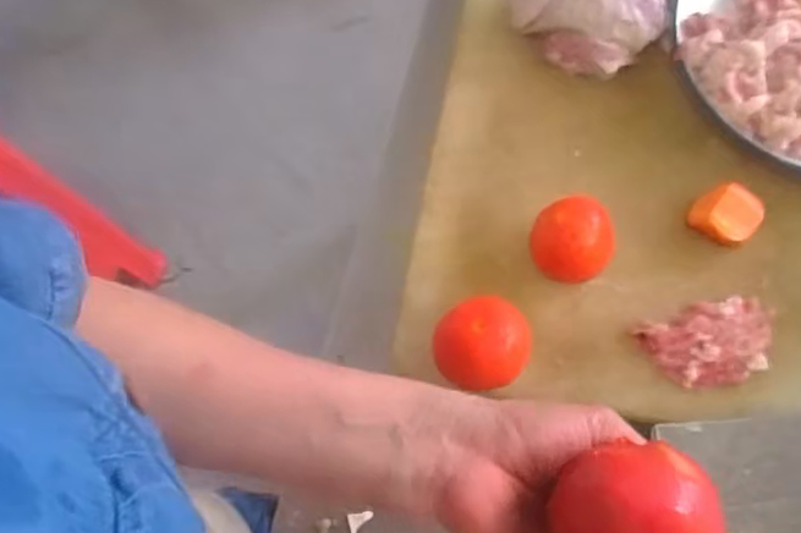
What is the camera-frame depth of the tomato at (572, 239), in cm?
55.9
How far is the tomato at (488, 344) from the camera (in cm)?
53.2
